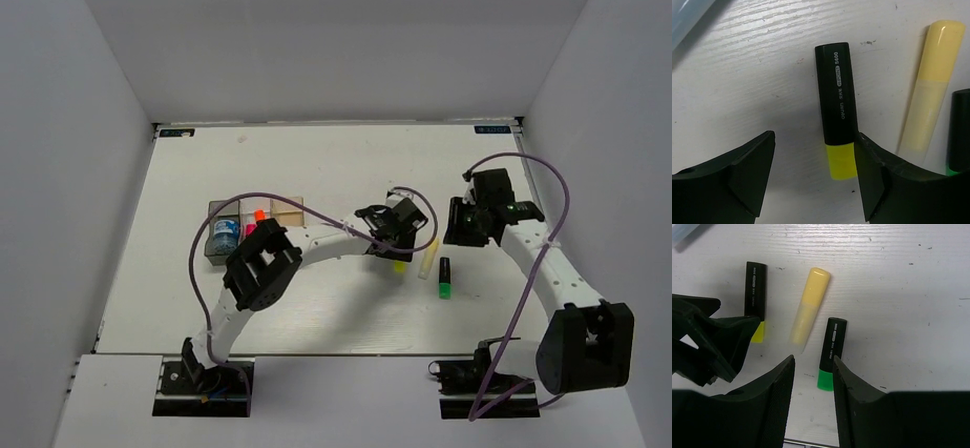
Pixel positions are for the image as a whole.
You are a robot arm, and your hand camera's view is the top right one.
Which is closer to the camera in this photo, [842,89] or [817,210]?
[842,89]

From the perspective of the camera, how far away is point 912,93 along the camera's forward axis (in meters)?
0.162

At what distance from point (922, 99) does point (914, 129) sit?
0.025m

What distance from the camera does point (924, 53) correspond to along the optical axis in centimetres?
14.3

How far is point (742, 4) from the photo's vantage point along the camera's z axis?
5.00 inches

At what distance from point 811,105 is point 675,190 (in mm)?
111

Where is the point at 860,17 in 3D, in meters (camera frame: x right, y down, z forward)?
(0.028, -0.067, 0.139)

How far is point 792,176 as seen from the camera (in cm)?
17.2

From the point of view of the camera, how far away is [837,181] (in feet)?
0.590

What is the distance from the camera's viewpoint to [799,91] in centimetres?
15.0

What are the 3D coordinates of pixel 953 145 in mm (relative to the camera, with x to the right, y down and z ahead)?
(118, 30, 174)

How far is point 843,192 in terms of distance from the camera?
0.185 meters

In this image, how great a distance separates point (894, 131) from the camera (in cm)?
17.1

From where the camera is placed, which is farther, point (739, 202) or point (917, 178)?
point (739, 202)

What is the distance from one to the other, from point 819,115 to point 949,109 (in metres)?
0.114

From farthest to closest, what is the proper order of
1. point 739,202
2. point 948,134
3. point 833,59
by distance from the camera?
point 948,134 > point 833,59 > point 739,202

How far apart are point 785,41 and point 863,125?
0.293ft

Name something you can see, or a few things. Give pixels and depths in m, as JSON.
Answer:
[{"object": "yellow-capped marker", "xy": [836, 116], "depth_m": 0.144}]
